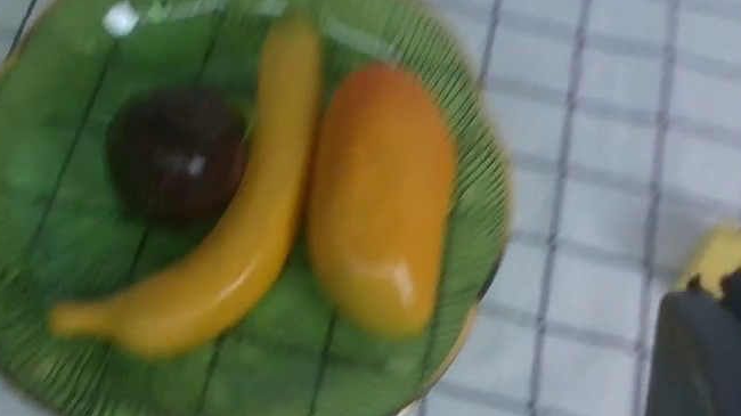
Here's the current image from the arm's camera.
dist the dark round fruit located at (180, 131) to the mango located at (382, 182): 9.2cm
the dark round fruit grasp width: 6.4cm
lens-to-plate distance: 47.4cm
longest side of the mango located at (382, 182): 12.1cm
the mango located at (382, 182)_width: 6.4cm
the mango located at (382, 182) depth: 45.6cm
